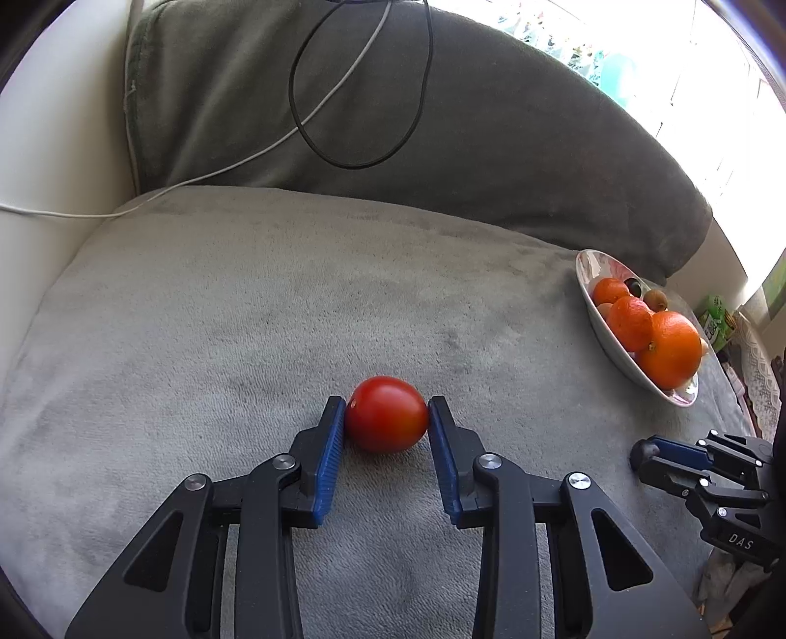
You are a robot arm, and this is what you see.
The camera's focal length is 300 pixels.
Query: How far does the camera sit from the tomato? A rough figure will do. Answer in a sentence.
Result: The range from the camera to the tomato is 4 inches.
